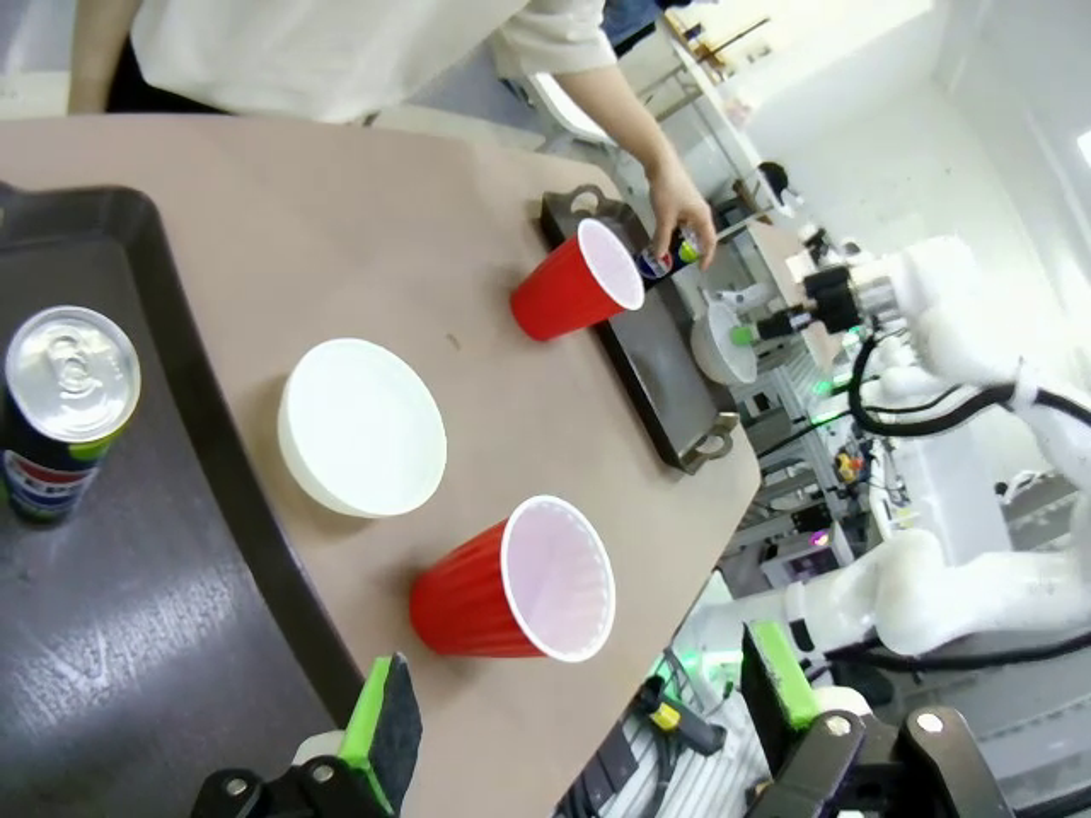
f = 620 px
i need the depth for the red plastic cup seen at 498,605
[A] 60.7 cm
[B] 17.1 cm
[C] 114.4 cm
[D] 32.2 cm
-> [D] 32.2 cm
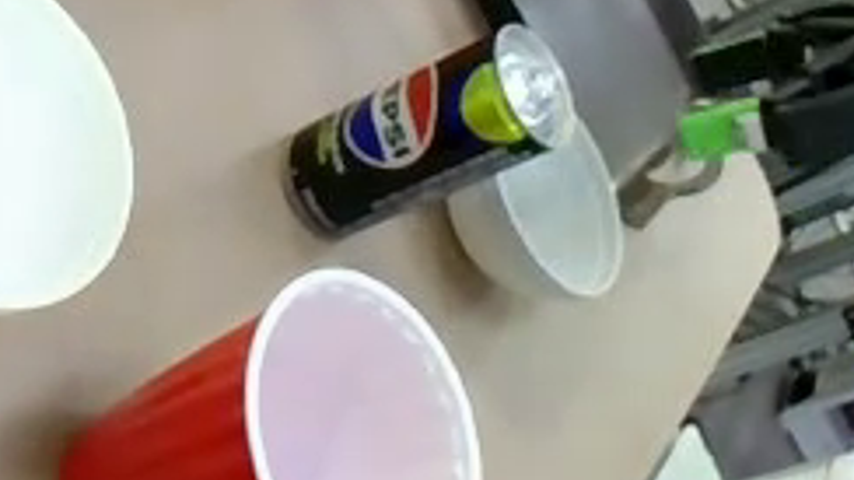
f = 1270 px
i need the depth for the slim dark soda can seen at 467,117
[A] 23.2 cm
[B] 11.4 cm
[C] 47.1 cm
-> [C] 47.1 cm
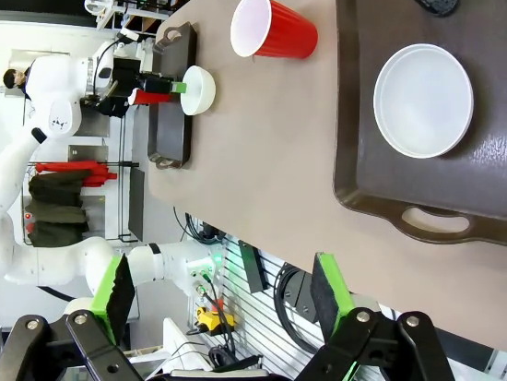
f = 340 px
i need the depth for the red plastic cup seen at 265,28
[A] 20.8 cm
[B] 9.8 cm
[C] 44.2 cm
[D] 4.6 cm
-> [C] 44.2 cm
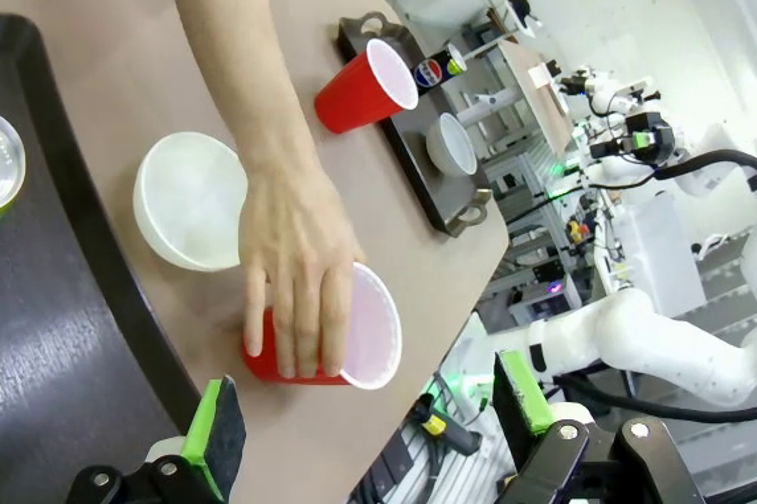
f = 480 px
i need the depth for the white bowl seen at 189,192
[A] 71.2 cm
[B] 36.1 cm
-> [B] 36.1 cm
